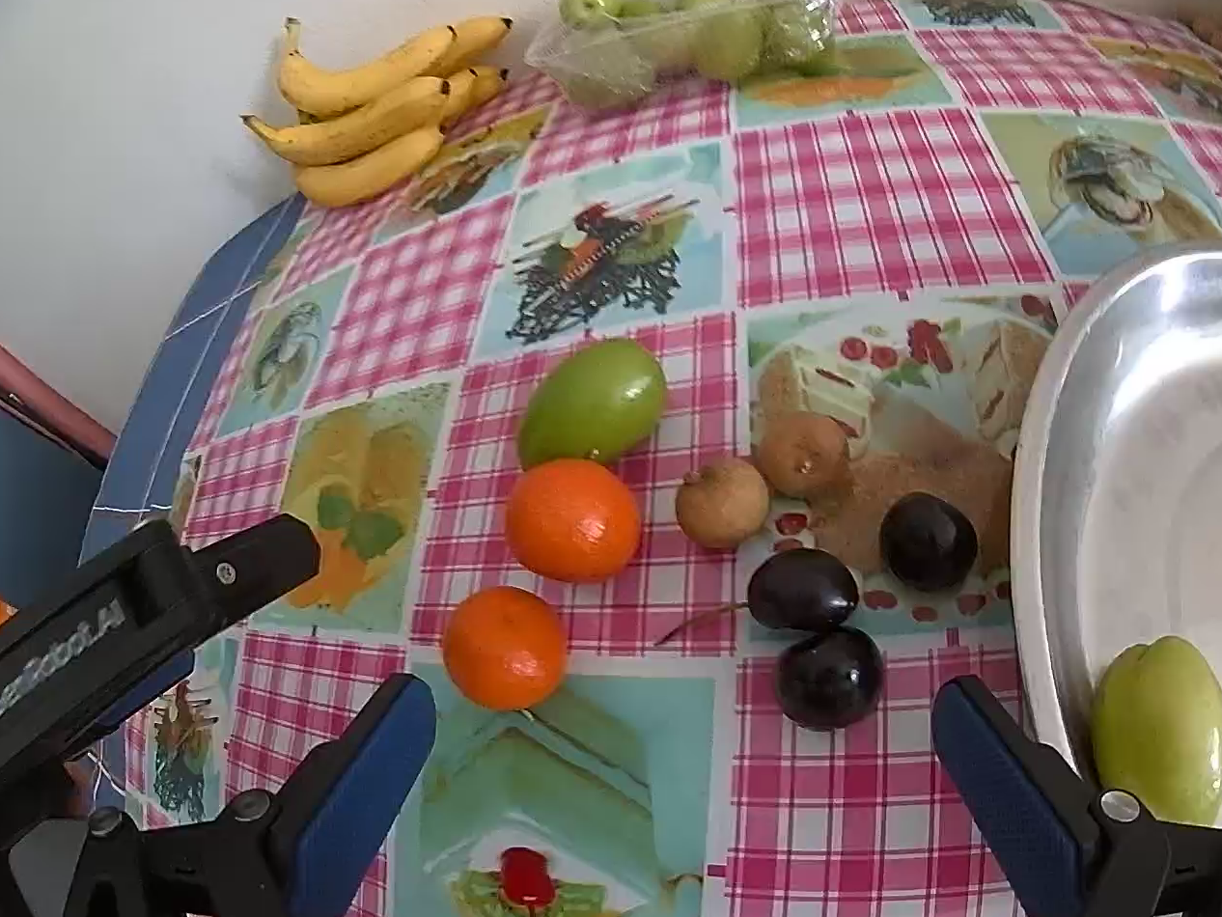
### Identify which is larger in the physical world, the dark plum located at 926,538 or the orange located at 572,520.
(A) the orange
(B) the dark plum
A

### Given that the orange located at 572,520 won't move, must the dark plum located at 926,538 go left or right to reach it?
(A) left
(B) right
A

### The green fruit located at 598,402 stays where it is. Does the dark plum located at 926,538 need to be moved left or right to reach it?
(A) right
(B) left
B

